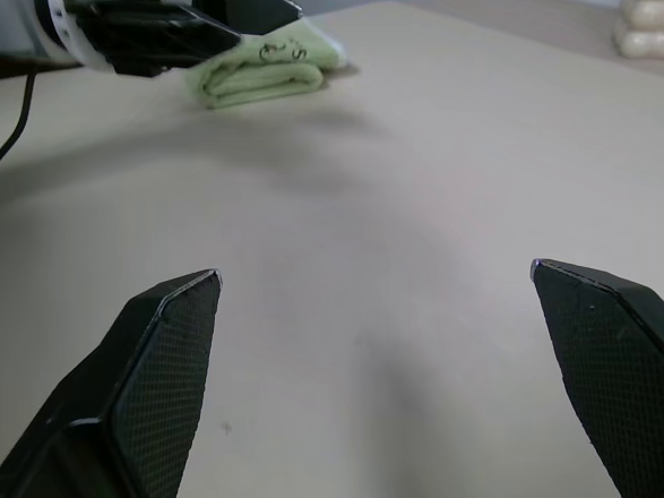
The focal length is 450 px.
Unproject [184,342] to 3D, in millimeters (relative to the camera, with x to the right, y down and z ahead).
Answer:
(-26, 16, 78)

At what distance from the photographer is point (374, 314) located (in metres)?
0.209

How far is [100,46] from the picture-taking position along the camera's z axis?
10.62 inches

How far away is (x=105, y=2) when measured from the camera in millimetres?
255

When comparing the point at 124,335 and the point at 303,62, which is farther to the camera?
the point at 303,62

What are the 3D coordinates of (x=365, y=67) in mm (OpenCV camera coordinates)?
(36, -195, 482)

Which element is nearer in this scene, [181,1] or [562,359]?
[562,359]

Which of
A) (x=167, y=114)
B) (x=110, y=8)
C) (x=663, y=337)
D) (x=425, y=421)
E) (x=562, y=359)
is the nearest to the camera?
(x=663, y=337)

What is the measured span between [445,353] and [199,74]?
35.7cm

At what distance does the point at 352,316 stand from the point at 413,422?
0.059m

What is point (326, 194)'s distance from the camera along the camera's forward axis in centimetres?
29.4

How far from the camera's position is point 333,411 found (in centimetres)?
17.4

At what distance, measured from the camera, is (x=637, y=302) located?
0.232 ft

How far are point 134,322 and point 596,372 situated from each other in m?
0.077

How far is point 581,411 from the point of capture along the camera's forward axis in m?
0.081

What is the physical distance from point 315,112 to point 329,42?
0.102 meters

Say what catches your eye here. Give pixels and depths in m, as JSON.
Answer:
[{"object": "towel", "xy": [264, 73], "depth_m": 0.432}]

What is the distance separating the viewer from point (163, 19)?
0.821 ft
